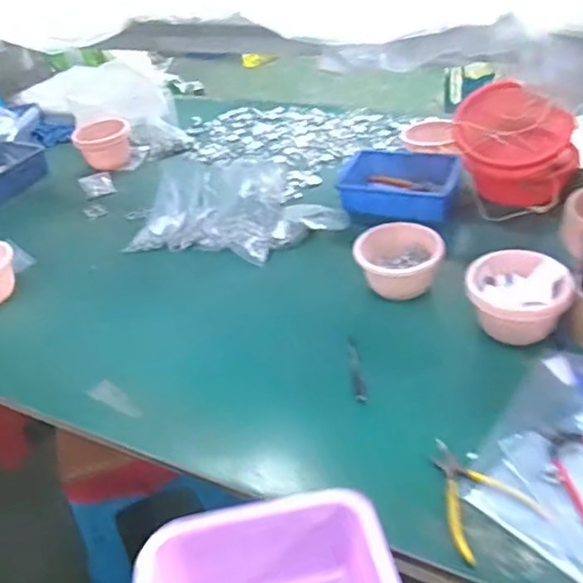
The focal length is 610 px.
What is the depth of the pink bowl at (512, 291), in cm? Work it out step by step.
Edges: (465, 289), (575, 289)
Physical span ~ 17.4 cm
Span in the image = 575 - 465 = 110 px
Depth = focal length * physical span / span in the image = 610 * 17.4 / 110 = 96.5 cm
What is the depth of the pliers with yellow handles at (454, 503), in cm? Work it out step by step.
Edges: (436, 440), (547, 516)
Physical span ~ 17.0 cm
Span in the image = sqrt((547 - 436)**2 + (516 - 440)**2) = 135 px
Depth = focal length * physical span / span in the image = 610 * 17.0 / 135 = 76.8 cm
